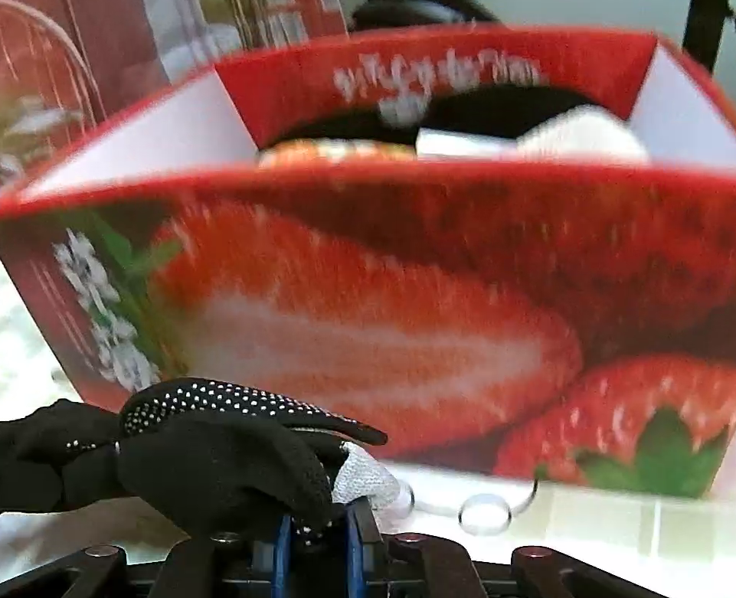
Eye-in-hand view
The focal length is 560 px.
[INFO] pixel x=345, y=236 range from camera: 164 millimeters
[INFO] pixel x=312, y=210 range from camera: 163 millimeters
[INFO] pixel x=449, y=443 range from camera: 204 millimeters
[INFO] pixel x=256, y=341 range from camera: 203 millimeters
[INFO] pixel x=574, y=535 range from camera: 184 millimeters
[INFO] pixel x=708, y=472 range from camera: 172 millimeters
